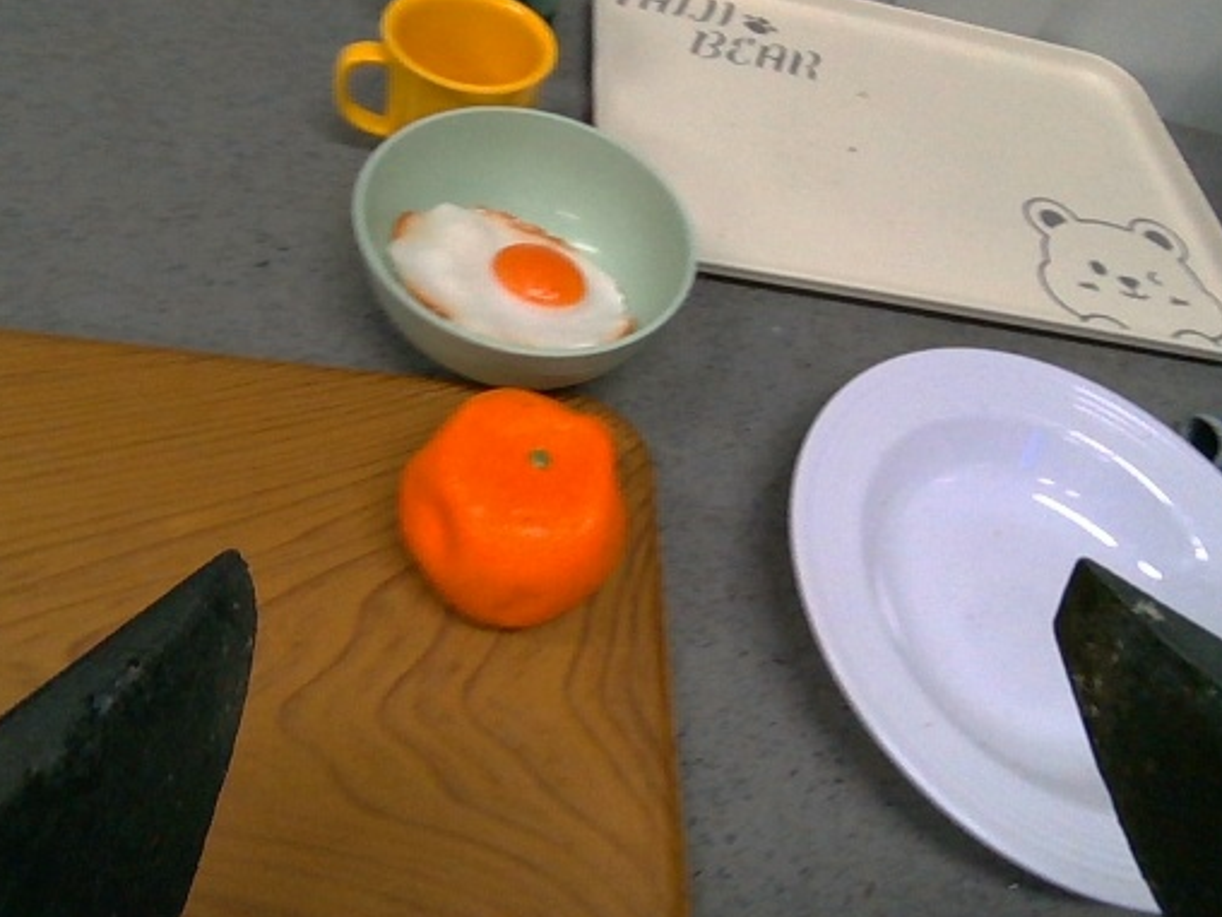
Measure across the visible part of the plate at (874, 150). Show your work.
Actual size: about 38.2 cm
Edge pixels: (594, 93), (1220, 224)
Size in pixels = sqrt((1220 - 594)^2 + (224 - 93)^2) = 640 px
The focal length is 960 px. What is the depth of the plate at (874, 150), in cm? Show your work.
Depth = focal length * actual size / size in pixels = 960 * 38.2 / 640 = 57.3 cm
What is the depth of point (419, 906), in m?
0.266
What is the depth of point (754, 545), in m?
0.376
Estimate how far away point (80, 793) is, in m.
0.070
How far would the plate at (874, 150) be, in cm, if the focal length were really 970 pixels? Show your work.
Depth = focal length * actual size / size in pixels = 970 * 38.2 / 640 = 57.9 cm
